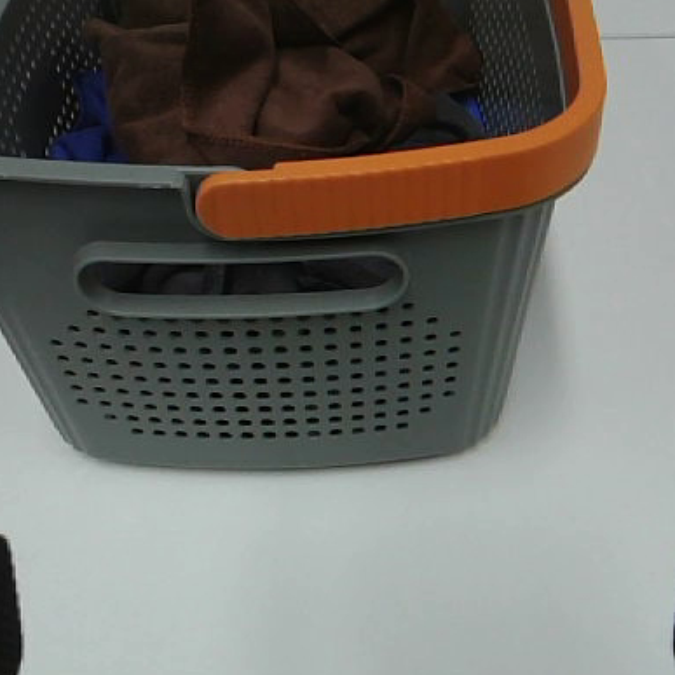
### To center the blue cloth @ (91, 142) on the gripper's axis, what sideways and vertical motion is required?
Depth aside, aligning with the blue cloth @ (91, 142) needs a move of 131 mm to the left and 21 mm up.

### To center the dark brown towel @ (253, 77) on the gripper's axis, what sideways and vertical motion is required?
Depth aside, aligning with the dark brown towel @ (253, 77) needs a move of 41 mm to the left and 55 mm up.

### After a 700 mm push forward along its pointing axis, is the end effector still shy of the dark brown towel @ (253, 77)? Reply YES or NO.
NO

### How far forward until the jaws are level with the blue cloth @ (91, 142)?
Along the tool axis, the blue cloth @ (91, 142) sits beyond the tool tip by 370 mm.

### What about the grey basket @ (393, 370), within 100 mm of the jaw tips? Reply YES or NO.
NO

